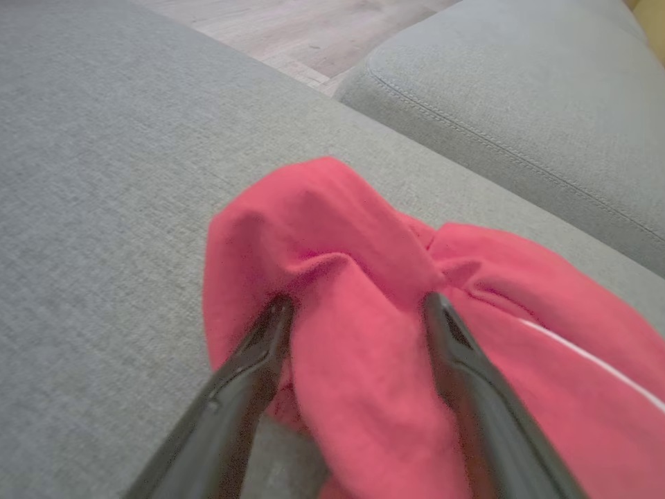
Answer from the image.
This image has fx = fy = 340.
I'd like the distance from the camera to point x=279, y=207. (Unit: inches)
3.3
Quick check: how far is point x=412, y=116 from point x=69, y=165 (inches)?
13.0
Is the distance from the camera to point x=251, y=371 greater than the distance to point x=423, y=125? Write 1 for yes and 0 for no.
0
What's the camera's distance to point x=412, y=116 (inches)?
15.1
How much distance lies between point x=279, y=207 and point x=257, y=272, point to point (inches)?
0.7
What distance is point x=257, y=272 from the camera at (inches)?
3.5
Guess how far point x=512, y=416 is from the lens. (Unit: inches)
2.4
